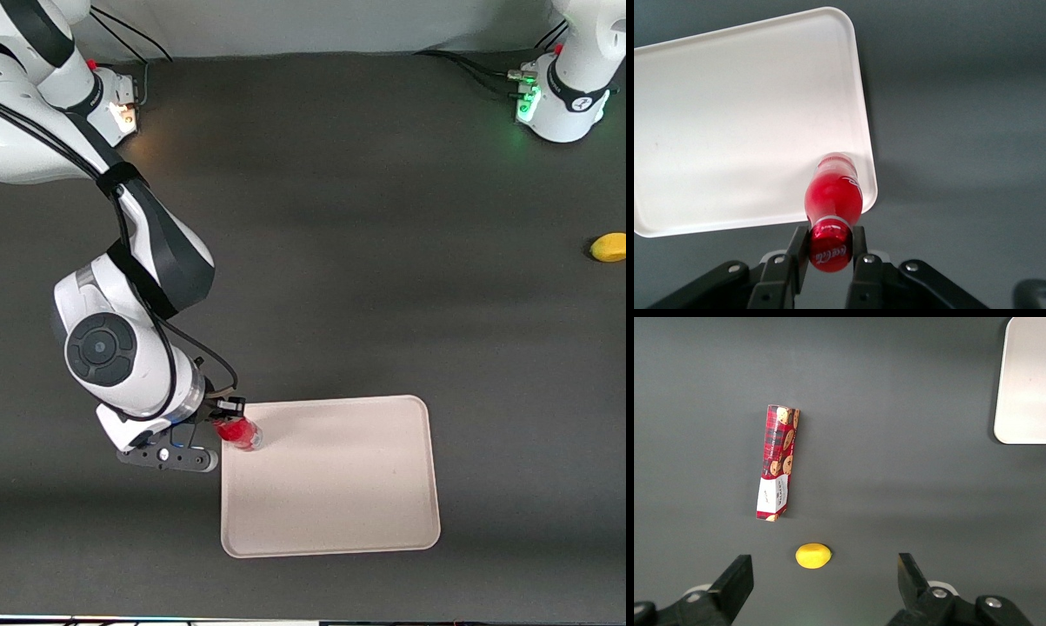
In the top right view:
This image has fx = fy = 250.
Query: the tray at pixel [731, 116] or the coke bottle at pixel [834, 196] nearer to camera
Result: The coke bottle sits closer.
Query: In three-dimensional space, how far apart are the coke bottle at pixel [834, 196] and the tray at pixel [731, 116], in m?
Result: roughly 0.221 metres
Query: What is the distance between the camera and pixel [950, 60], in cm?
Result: It's roughly 29.7 centimetres from the lens.
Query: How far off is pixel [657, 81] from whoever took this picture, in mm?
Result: I'd say 327 millimetres.
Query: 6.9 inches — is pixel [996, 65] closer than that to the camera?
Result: Nope.
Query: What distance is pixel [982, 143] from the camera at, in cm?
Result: Pixel [982, 143] sits about 30.6 centimetres away.
